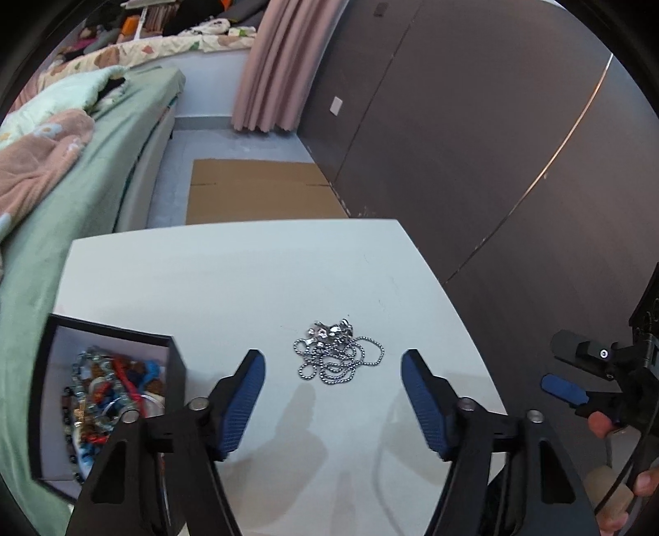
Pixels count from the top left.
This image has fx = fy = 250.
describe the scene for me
A gripper with two jaws is held over a table with a small metallic beaded chain piled on it and an open box of mixed beads and jewellery to the left. A bed with rumpled bedding runs along the left side, with a curtain at the back and dark panels on the right. Part of a hand and a second black device show at the right edge.
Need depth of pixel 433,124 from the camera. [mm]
626 mm
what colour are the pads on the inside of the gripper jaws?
Blue
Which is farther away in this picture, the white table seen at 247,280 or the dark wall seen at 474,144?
the dark wall
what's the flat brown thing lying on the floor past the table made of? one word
Cardboard
